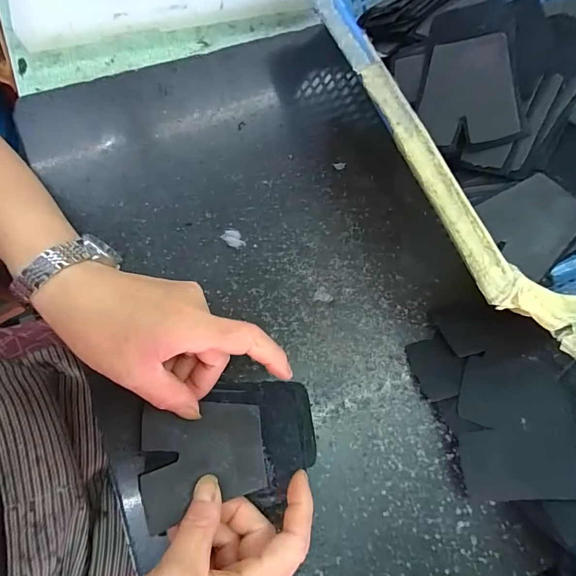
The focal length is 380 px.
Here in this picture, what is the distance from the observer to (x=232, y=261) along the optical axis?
0.976 ft

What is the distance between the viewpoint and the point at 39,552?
27.1 cm

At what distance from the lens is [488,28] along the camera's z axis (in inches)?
11.20

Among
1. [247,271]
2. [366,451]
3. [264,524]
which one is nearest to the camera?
[264,524]

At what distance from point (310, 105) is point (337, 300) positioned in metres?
0.188

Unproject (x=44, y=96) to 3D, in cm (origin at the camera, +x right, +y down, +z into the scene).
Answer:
(-21.2, -16.7, 32.7)

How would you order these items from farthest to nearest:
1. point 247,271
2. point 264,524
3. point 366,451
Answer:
point 247,271 → point 366,451 → point 264,524

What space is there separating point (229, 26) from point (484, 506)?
495 mm

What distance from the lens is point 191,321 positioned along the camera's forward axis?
20.5cm

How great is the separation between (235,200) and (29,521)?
283 mm

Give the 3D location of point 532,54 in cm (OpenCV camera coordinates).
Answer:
(18.6, -17.7, 28.5)

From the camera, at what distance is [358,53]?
264 mm

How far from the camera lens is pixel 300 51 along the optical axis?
359mm

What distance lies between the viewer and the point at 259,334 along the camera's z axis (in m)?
0.213

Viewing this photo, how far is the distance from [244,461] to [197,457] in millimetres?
30

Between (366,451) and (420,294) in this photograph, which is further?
(420,294)

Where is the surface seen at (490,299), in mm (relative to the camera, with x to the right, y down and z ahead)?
(118, 7, 219)

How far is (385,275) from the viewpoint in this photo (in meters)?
0.302

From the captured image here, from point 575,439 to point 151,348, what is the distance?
26.4cm

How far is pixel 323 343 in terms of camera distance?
0.934ft

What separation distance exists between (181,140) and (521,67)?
27.8cm

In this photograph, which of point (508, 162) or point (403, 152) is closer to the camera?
point (403, 152)
